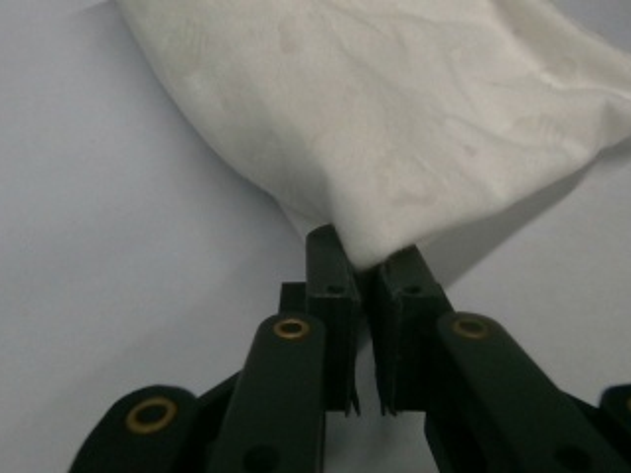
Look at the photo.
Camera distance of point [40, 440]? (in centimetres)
9.3 cm
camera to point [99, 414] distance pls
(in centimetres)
9.6 cm
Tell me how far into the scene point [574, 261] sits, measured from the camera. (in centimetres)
11.9 cm
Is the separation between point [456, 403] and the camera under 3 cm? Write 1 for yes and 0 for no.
0
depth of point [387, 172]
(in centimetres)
9.2 cm
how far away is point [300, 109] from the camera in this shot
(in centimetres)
9.6 cm
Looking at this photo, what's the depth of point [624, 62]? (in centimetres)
12.3 cm
